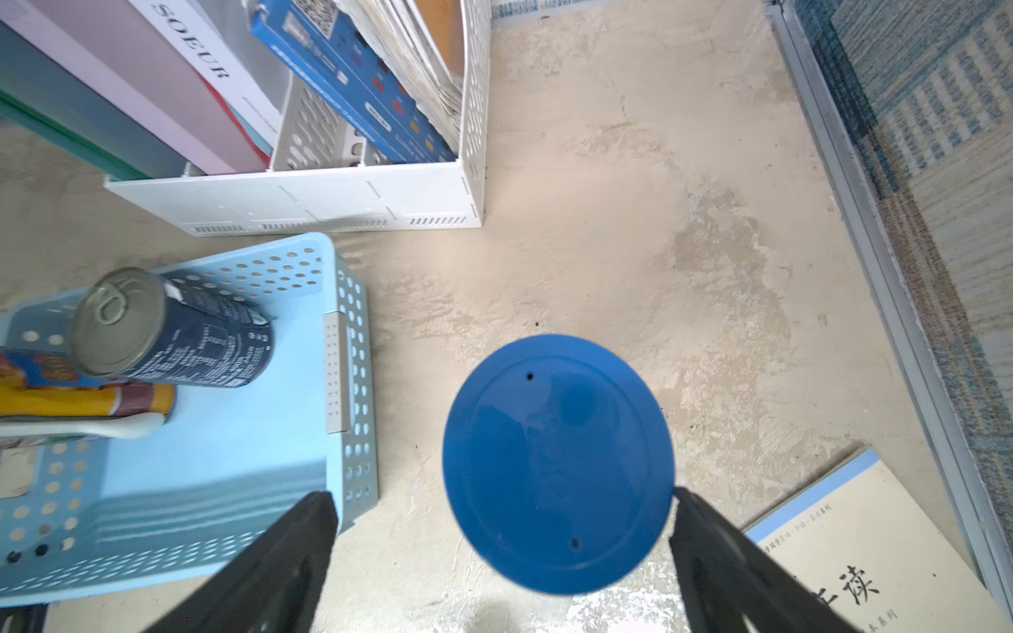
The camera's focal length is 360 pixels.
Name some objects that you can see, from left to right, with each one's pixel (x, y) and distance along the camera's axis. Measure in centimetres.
1. pink book: [108, 45]; 22.4 cm
2. dark blue tin can: [138, 324]; 25.2 cm
3. light blue plastic basket: [179, 501]; 32.3 cm
4. white book: [214, 37]; 25.1 cm
5. white plastic basket: [284, 199]; 32.8 cm
6. blue book: [321, 44]; 23.6 cm
7. cream book: [856, 538]; 25.2 cm

